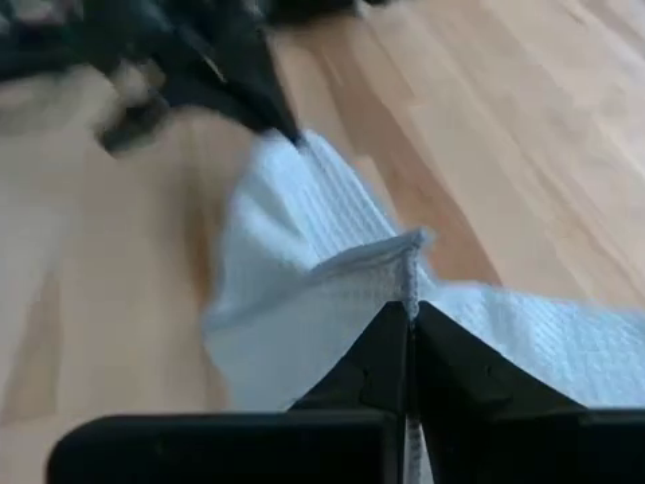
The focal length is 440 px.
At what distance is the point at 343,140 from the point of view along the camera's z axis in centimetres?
35.7

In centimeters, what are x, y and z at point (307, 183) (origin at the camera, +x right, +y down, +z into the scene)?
(-1.0, -4.2, 31.9)

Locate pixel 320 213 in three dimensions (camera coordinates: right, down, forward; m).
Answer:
(-0.001, -0.020, 0.304)

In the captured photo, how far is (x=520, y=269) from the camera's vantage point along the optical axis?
264 millimetres

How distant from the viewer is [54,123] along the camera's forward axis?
421mm

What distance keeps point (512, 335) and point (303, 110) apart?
0.837ft

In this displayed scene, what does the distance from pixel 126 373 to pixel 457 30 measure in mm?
417

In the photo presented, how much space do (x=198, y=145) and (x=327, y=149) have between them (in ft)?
0.37

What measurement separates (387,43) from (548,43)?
0.511 feet

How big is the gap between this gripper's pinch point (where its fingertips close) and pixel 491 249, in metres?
0.19

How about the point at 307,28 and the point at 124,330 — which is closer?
the point at 124,330

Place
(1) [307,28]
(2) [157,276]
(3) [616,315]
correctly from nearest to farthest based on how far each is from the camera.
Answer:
(3) [616,315], (2) [157,276], (1) [307,28]

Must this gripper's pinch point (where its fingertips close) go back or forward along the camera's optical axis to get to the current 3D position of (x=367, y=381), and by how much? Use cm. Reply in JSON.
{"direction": "back", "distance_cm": 4.2}

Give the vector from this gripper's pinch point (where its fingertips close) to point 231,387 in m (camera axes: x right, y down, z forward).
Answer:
(-0.072, 0.062, 0.142)

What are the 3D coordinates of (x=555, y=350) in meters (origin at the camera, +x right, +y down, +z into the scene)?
(0.129, 0.060, 0.230)

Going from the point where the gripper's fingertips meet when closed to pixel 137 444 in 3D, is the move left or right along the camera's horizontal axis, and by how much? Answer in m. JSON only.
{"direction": "left", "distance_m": 0.038}

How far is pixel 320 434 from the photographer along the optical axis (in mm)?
35

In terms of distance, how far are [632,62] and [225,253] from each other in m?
0.39

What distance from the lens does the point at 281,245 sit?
0.28 meters

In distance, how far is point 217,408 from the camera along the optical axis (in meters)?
0.24

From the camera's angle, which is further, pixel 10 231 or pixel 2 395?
pixel 10 231

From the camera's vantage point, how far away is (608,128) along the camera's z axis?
32.5 cm

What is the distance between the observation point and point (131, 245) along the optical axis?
12.71 inches

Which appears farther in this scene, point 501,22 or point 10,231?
point 501,22

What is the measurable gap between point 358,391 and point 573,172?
1.015ft

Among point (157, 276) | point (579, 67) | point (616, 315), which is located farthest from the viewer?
point (579, 67)

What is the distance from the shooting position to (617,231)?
26.9 centimetres
